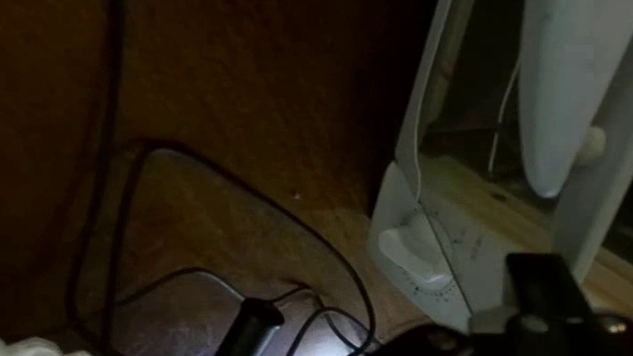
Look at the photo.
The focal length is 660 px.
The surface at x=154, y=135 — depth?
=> roughly 0.278 m
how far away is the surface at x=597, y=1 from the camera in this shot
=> roughly 0.134 m
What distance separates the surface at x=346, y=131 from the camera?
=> roughly 0.343 m
